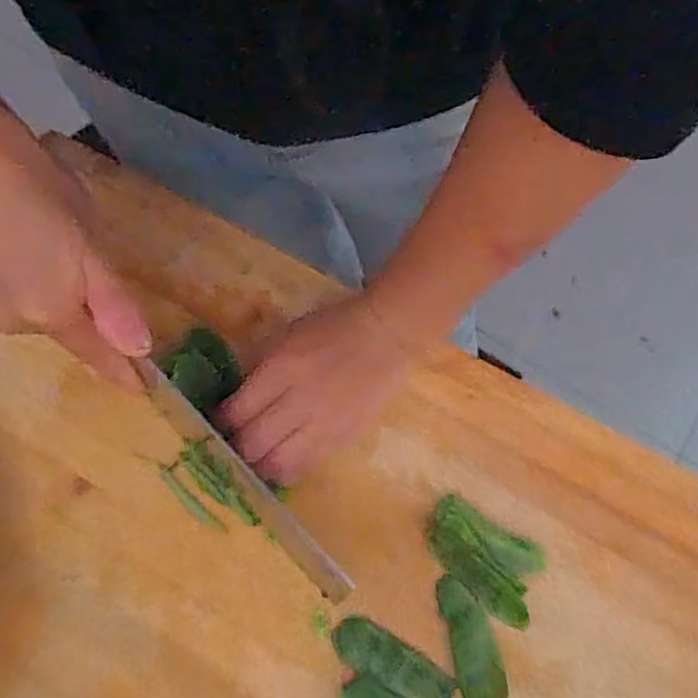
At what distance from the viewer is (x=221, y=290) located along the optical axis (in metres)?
0.411

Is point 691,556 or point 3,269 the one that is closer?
point 3,269

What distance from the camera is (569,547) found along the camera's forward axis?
365 millimetres

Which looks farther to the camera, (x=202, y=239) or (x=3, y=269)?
(x=202, y=239)

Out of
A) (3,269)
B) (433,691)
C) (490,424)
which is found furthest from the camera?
(490,424)

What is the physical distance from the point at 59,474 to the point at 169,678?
0.405ft

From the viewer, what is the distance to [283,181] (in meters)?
0.474

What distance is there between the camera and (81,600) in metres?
0.363

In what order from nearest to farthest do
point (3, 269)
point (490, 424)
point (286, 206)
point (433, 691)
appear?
point (3, 269), point (433, 691), point (490, 424), point (286, 206)

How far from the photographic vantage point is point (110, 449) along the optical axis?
38.4 cm

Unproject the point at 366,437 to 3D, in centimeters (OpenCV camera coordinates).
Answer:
(1.0, 5.0, 38.2)

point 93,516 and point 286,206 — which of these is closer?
point 93,516

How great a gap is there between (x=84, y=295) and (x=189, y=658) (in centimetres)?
19.4

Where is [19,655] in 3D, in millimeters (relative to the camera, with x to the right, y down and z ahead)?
(-166, 155, 356)

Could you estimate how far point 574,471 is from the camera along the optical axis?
37.9 centimetres

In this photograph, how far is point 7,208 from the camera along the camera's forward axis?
0.296 m

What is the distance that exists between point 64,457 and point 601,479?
304 millimetres

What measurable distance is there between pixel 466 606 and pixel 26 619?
0.228 metres

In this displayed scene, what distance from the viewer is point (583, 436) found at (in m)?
0.387

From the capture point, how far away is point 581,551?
14.32 inches

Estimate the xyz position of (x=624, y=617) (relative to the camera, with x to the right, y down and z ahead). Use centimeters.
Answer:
(14.7, 14.3, 35.3)

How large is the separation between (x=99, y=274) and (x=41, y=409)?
127mm

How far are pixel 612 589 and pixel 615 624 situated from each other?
17 mm
